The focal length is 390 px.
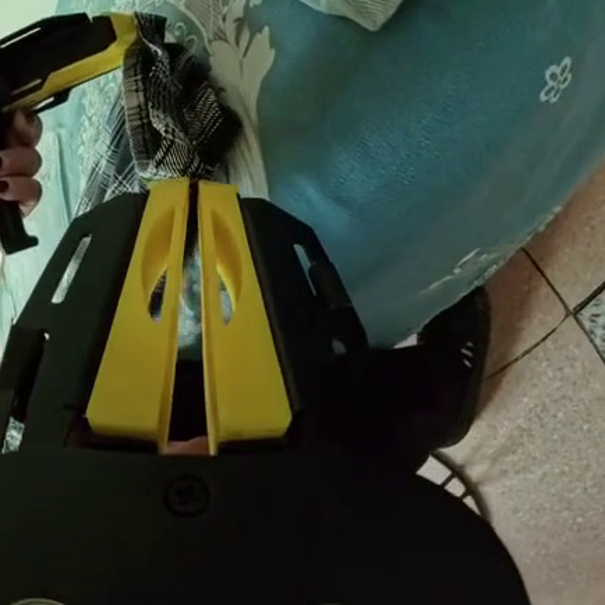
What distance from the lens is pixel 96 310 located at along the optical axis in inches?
2.79

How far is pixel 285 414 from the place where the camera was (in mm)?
70

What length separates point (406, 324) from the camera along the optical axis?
345 mm

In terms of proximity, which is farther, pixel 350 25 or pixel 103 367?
pixel 350 25

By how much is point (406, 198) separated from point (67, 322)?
0.14 m

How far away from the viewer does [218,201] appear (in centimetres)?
10.3

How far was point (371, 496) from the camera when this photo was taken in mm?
59

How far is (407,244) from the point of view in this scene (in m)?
0.19

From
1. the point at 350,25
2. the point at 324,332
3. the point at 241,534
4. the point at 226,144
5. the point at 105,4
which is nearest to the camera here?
the point at 241,534

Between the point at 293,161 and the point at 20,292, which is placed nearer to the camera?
the point at 293,161

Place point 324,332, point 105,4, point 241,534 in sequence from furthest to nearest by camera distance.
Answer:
1. point 105,4
2. point 324,332
3. point 241,534

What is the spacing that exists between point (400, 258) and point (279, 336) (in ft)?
0.46

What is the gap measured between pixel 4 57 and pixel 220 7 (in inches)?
4.92

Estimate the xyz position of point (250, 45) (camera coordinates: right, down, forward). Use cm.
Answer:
(-1.9, -12.0, 15.8)

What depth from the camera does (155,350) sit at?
7.1 centimetres

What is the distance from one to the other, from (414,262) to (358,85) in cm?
10.9

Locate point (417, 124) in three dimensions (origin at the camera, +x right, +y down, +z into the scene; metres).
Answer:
(0.046, -0.062, 0.136)

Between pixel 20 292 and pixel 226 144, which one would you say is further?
pixel 20 292

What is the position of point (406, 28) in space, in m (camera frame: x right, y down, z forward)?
(0.042, -0.090, 0.115)

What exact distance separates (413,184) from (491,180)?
4.7cm

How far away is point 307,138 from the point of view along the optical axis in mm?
148

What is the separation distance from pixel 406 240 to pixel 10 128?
226mm

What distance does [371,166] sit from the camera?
14.7cm
